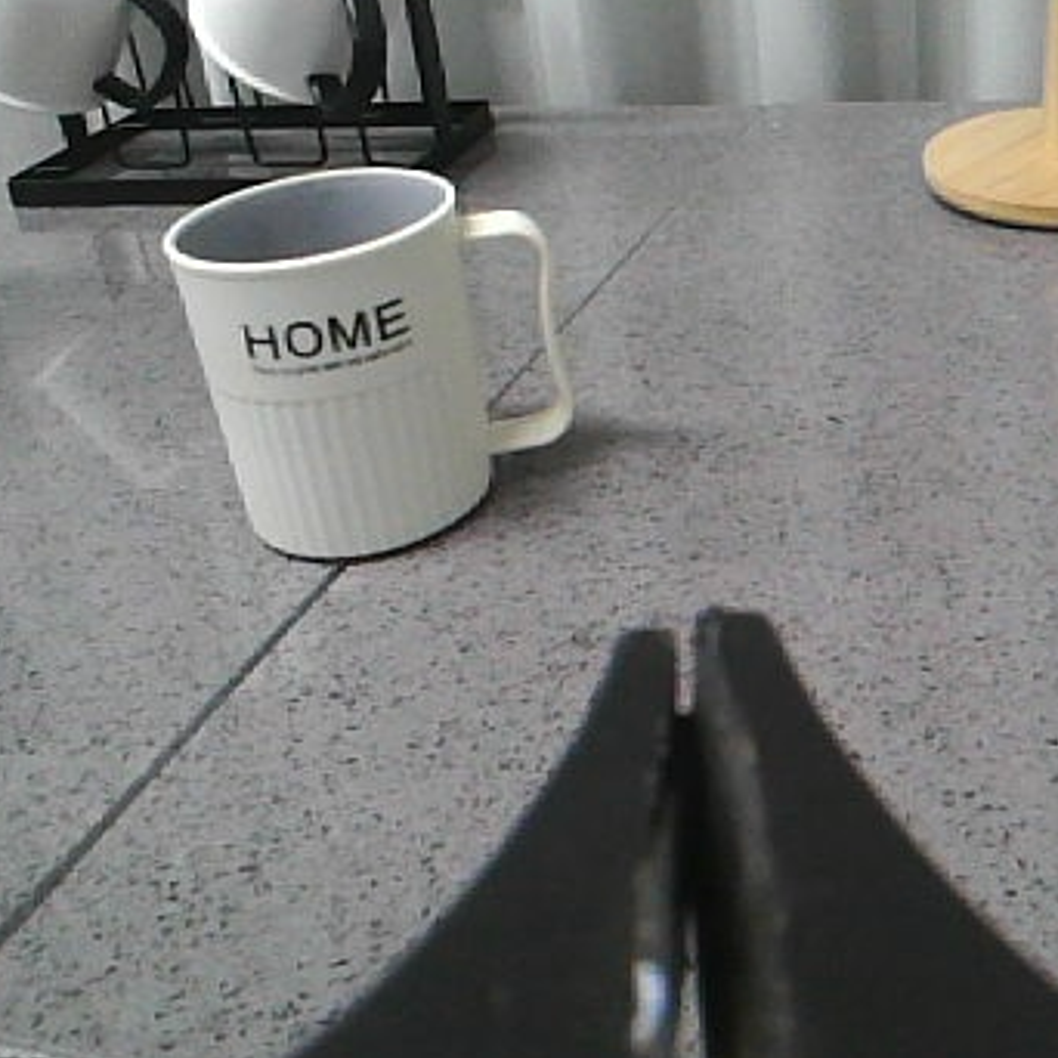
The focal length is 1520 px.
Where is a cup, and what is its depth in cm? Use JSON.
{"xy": [317, 279], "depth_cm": 40.8}
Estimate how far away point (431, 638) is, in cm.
41.1
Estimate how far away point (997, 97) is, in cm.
81.6
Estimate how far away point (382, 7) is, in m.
0.697
